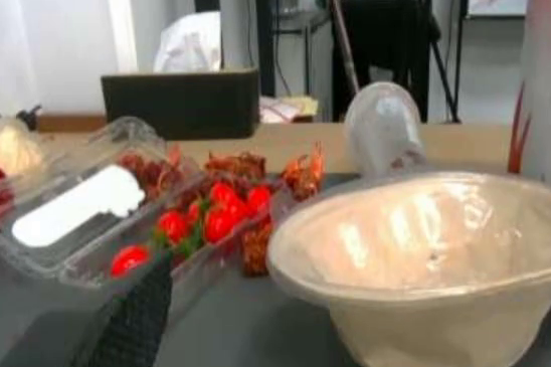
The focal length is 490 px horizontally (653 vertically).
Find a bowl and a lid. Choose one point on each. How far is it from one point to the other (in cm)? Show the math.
Bowl: at (438, 271), depth ~ 34.3 cm
Lid: at (53, 211), depth ~ 42.1 cm
Offset in the image plane ~ 31.9 cm
Depth offset = 42.1 - 34.3 = 7.8 cm
Total distance = sqrt(offset in the image plane**2 + depth offset**2) = sqrt(31.9**2 + 7.8**2) = 32.8 cm
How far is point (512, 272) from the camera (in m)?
0.33
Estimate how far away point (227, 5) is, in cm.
111.4
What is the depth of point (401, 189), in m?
0.36
